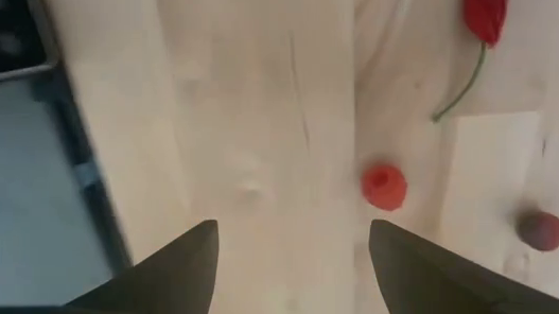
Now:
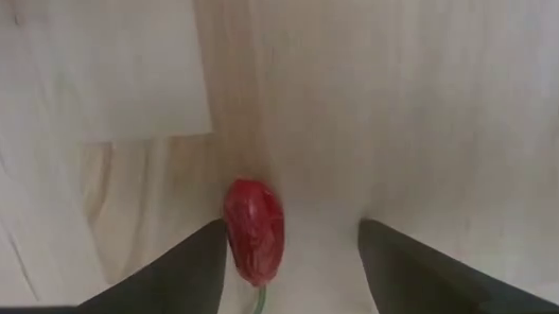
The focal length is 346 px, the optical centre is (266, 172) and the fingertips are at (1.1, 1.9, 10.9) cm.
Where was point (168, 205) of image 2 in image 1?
[417, 0]
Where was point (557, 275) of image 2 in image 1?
out of view
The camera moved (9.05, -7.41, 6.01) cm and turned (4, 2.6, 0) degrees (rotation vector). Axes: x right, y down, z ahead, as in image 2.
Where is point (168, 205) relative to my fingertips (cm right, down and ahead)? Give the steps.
In image 1: (417, 0)
Lens distortion: small
With the camera's turn undone = (417, 0) rotated by (-4, -2.6, 0) degrees = (394, 32)
Parallax in x = 394 - 168 = 226 px
Pixels from centre = 394 - 266 = 128 px
Depth = (focal length * move right - pixels from centre * move ahead) / parallax = (346 * 9.05 - 128 * 6.01) / 226 = (3131.3 - 769.28) / 226 = 2362.02 / 226 = 10.5 cm
Right of the camera = (x - centre x) * depth / focal length = (168 - 266) * 10.5 / 346 = -3.0 cm
Down from the camera = (y - centre y) * depth / focal length = (205 - 172) * 10.5 / 346 = 1.0 cm
Offset = (right, down, depth) - fingertips = (-3.0, 1.0, 10.5) - (1.1, 1.9, 10.9) = (-4.1, -0.9, -0.4) cm
Between the fingers? maybe
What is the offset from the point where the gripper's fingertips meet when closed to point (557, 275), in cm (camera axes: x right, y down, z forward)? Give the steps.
In image 1: out of view, so can't triangulate
Depth by eye ~ 10.7 cm
Right of the camera = (x - centre x) * depth / focal length = (557 - 266) * 10.7 / 346 = 9.0 cm
Down from the camera = (y - centre y) * depth / focal length = (275 - 172) * 10.7 / 346 = 3.2 cm
Offset = (right, down, depth) - fingertips = (9.0, 3.2, 10.7) - (1.1, 1.9, 10.9) = (7.9, 1.3, -0.2) cm
Between the fingers? no
